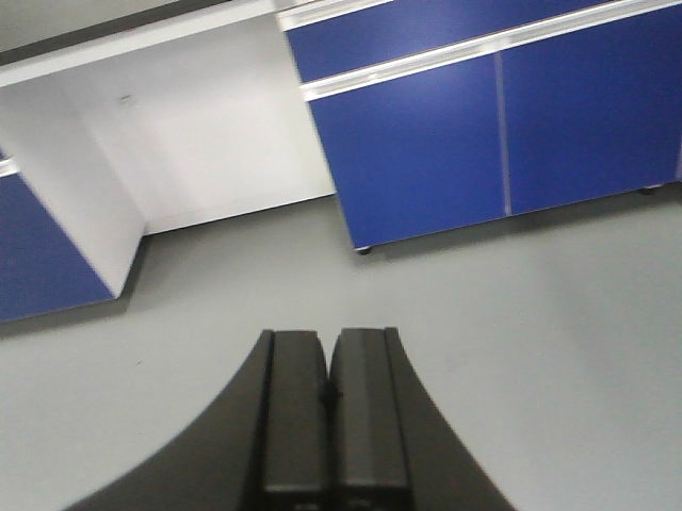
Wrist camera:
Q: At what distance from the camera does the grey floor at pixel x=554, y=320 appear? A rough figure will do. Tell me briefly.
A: 108 cm from the camera.
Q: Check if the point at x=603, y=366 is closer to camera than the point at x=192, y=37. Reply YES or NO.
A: YES
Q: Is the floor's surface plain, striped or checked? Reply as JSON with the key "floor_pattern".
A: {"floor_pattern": "plain"}
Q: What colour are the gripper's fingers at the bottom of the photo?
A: The gripper's fingers are black.
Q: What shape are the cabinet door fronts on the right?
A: Flat rectangles
